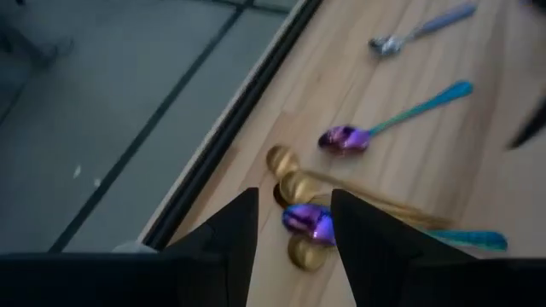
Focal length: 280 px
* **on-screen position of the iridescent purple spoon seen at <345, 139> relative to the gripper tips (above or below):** above
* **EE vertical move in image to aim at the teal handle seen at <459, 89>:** up
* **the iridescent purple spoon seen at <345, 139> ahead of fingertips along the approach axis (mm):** 203
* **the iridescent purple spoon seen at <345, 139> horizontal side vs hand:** right
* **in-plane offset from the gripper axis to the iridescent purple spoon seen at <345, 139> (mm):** right by 69, down by 33
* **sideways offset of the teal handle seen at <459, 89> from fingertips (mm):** right by 215
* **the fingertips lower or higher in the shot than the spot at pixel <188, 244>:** higher
